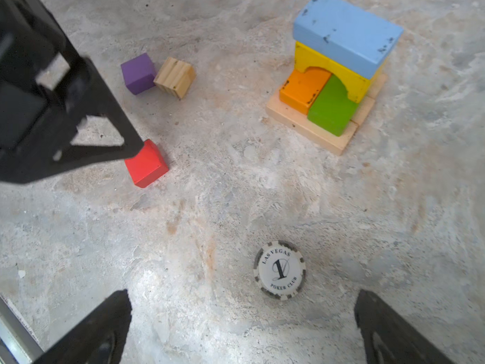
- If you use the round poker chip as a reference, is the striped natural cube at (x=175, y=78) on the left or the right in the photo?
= left
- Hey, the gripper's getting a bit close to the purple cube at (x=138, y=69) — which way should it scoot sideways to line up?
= left
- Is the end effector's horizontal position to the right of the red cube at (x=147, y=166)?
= Yes.
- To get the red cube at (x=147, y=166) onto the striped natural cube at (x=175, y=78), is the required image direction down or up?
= up
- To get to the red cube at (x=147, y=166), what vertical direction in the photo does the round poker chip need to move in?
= up
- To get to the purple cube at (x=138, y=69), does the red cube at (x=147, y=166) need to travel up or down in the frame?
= up
